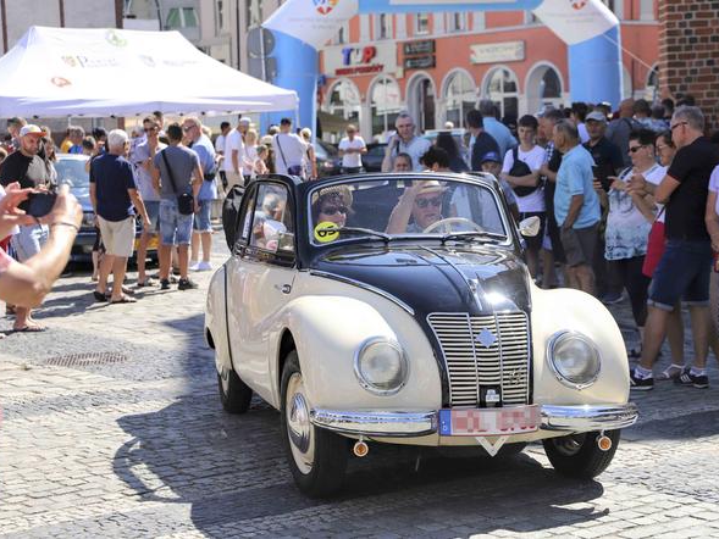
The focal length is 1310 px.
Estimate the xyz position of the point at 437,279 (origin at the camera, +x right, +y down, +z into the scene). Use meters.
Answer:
(0.39, 0.05, 6.58)

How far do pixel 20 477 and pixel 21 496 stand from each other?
1.40 feet

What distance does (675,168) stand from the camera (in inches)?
353

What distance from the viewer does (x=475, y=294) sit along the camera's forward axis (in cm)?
644

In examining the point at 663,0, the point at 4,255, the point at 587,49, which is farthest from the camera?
the point at 587,49

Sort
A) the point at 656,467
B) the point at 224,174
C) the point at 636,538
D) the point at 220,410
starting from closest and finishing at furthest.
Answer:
1. the point at 636,538
2. the point at 656,467
3. the point at 220,410
4. the point at 224,174

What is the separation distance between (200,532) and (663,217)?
4793 millimetres

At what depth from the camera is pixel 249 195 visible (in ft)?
28.7

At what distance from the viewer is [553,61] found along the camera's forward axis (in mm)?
48707

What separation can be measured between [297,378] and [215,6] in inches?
2459

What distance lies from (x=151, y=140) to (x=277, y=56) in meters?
7.28

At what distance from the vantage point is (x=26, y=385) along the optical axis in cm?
1007

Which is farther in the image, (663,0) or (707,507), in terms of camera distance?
(663,0)

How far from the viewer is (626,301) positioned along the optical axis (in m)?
13.4

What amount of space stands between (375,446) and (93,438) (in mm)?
2003

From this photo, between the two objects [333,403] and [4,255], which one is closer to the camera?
[4,255]

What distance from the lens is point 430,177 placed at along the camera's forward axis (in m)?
7.72

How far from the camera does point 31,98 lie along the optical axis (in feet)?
63.8

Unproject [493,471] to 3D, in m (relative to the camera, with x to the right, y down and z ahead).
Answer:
(0.71, 1.07, 6.97)

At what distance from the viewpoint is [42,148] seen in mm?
13935

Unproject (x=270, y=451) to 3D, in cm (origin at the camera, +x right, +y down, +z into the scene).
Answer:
(-51, 105, 759)

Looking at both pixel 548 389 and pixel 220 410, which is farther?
pixel 220 410

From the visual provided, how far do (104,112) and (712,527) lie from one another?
16.0 m
